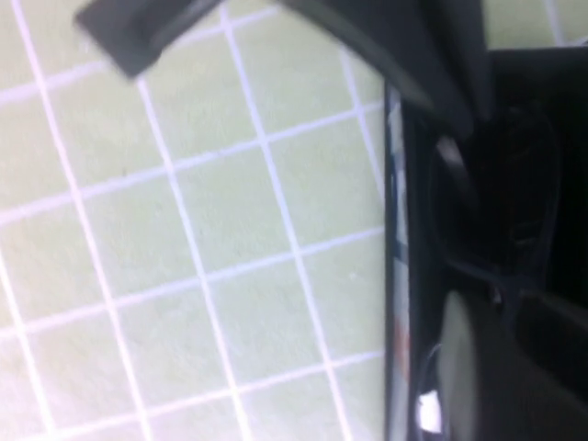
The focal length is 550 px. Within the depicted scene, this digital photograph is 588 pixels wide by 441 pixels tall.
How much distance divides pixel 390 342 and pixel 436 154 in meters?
0.077

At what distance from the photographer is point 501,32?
211 mm

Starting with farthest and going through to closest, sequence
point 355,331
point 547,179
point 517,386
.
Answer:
point 355,331, point 547,179, point 517,386

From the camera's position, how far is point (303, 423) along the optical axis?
0.227 m

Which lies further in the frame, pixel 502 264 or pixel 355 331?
pixel 355 331

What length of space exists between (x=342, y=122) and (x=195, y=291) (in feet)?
0.297

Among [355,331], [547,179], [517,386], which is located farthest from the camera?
[355,331]

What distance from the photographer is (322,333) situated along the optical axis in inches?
8.81

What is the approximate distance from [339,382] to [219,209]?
0.280ft

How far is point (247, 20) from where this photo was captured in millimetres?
219

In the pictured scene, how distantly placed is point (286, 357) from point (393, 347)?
4.4cm

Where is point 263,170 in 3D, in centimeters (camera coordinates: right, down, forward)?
(-0.9, -2.3, 22.2)

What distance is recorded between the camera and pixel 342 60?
217 mm

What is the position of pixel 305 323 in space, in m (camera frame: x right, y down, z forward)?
(0.008, 0.039, 0.224)

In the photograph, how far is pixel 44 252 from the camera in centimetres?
23.1

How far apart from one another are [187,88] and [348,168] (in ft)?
0.236

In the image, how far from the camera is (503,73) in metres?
0.195

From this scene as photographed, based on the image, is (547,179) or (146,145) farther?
(146,145)

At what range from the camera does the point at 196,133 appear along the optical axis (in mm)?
223

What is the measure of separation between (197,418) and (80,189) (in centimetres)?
10.6

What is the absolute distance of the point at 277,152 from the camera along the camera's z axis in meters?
0.221

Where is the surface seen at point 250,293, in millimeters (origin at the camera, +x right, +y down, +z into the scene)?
(-15, 27, 225)
